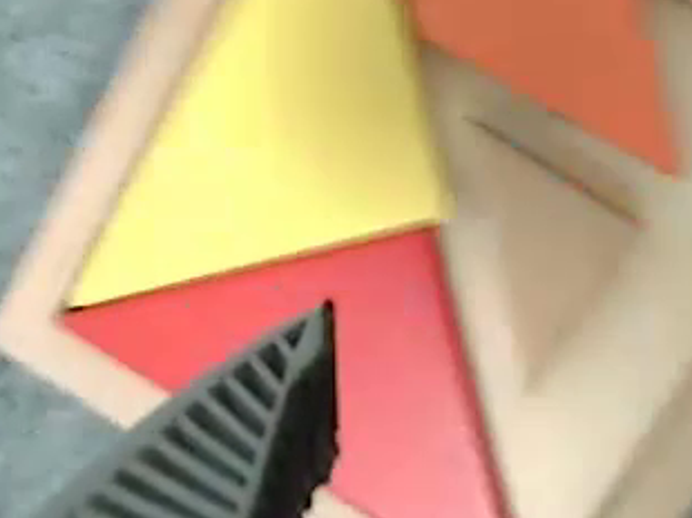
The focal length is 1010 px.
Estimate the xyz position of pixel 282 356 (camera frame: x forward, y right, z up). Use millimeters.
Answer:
(114, -7, -11)

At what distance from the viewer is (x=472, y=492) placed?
0.175 m

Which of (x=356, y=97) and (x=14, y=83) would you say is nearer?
(x=356, y=97)

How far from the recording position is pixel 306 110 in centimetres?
16.9

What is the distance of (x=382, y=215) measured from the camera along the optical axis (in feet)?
0.554

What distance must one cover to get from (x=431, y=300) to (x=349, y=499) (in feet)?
0.127

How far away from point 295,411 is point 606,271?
0.257 feet

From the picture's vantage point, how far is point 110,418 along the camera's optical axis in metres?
0.198

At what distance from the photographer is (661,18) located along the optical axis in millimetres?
159

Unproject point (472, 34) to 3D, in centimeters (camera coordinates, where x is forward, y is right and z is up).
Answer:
(16.1, 2.0, 3.6)

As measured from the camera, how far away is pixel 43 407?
0.201 m

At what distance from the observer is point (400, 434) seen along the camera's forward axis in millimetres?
176

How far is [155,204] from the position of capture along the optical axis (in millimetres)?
178

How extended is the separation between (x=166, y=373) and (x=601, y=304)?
0.077 m

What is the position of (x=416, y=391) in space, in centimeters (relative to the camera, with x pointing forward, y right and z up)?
(17.4, 1.2, -2.3)

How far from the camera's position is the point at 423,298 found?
17.1 cm

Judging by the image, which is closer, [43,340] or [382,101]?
[382,101]

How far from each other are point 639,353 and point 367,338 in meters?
0.047

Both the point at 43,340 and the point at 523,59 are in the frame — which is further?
the point at 43,340

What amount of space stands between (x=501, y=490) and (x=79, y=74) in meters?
0.106

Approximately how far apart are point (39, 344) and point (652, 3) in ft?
0.403
